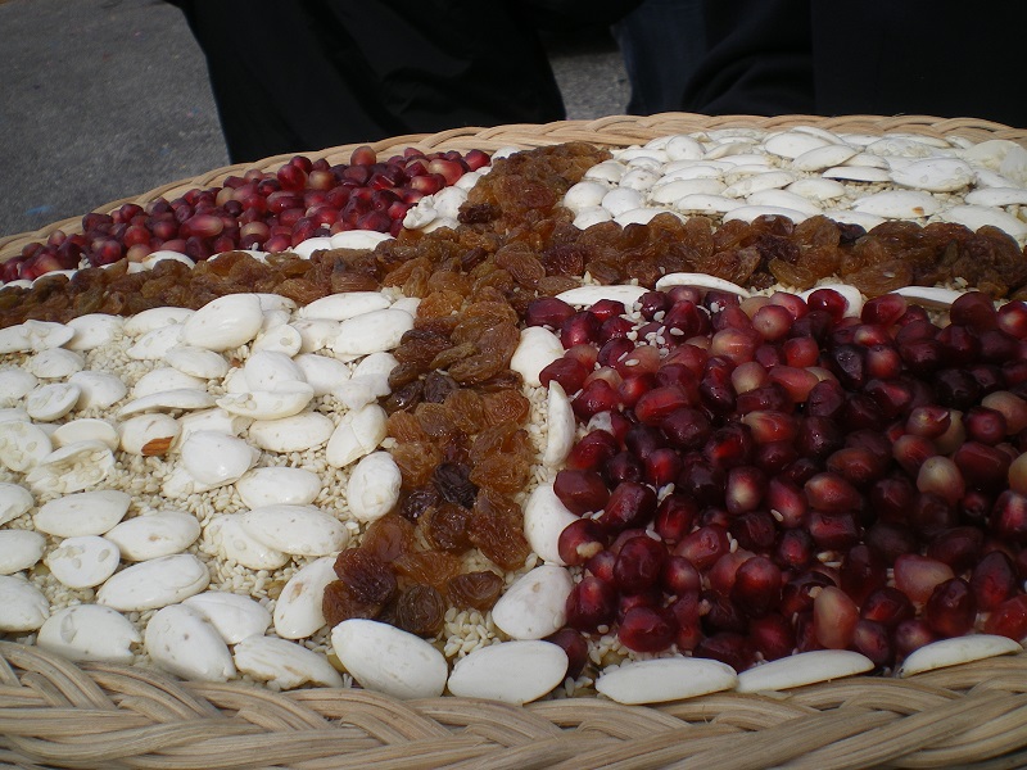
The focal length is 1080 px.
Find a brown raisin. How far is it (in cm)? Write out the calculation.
Pixel: (500, 530)
Edges: (482, 489), (515, 569)
Span in pixels = √((515 − 482)² + (569 − 489)²) = 87 px
True span ≈ 1.6 cm
Depth = focal length × true span ÷ span in pixels = 1080 × 1.6 ÷ 87 = 19.9 cm
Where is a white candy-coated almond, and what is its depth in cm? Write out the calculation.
Pixel: (665, 680)
Edges: (596, 685), (736, 675)
Span in pixels = √((736 − 596)² + (685 − 675)²) = 140 px
True span ≈ 2.2 cm
Depth = focal length × true span ÷ span in pixels = 1080 × 2.2 ÷ 140 = 17.0 cm
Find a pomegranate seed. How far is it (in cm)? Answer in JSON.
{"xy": [919, 575], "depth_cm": 17.4}
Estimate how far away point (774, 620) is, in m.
0.178
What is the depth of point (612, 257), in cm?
25.7
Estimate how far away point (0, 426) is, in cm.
22.7
